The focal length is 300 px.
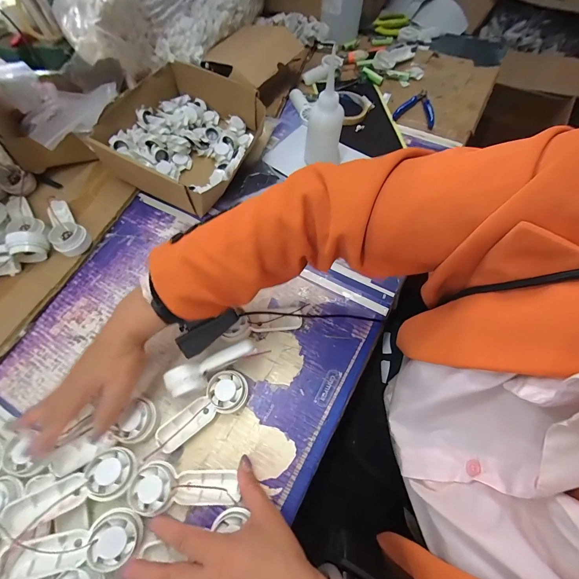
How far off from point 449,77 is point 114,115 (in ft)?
2.278

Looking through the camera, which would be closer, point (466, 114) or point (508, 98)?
point (466, 114)

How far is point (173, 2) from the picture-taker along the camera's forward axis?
0.556 metres

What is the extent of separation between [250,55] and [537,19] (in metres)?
1.690

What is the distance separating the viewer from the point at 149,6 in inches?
22.25

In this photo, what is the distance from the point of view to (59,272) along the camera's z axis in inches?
17.21

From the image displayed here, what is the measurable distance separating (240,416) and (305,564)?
0.149m

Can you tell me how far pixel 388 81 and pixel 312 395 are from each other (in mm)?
682

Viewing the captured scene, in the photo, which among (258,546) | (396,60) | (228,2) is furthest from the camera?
(396,60)

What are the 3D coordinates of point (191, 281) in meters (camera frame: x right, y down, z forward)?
(-0.090, -0.007, 0.276)

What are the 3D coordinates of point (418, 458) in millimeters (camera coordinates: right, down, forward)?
(113, 148, 261)

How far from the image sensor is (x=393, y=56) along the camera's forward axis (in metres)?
0.688

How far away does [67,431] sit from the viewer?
0.340 meters

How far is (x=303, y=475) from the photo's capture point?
32.4cm

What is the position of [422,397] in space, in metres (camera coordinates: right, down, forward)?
(0.115, 0.093, 0.259)

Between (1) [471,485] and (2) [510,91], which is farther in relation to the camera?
(2) [510,91]

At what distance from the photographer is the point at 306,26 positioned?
0.690 metres

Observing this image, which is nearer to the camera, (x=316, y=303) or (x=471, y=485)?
(x=471, y=485)

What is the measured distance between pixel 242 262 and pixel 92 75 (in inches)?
22.29

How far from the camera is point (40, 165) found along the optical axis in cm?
49.5

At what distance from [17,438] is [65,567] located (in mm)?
141

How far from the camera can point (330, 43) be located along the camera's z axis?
2.326 feet

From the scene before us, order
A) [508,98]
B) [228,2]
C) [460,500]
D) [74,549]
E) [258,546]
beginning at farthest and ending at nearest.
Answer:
[508,98] → [228,2] → [74,549] → [258,546] → [460,500]
